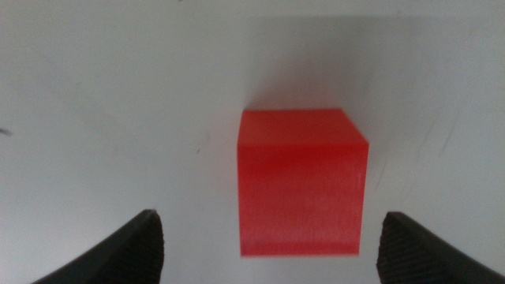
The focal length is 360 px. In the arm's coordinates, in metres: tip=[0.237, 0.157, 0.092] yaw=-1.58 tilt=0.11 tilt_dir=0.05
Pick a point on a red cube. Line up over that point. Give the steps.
Red cube: pixel (302, 181)
Spot straight below the gripper: (268, 219)
Error right in the picture ≈ 0.013 m
Error up in the picture ≈ 0.015 m
Picture right, in the arm's axes = (cos(yaw), sin(yaw)) = (cos(-1.58), sin(-1.58)) = (-0.009, -1.000)
Picture up, in the arm's axes = (-sin(yaw), cos(yaw)) = (1.000, -0.009)
Move = error right × picture right + error up × picture up = 0.013 × (-0.009, -1.000) + 0.015 × (1.000, -0.009) = (0.015, -0.013) m
New position = tip + move = (0.237, 0.157) + (0.015, -0.013) = (0.252, 0.144) m
Length of the move = √(0.015² + (-0.013)²) = 0.01985 m
Lined up before moving (within 0.02 m)? 0.01985 < 0.02, so yes
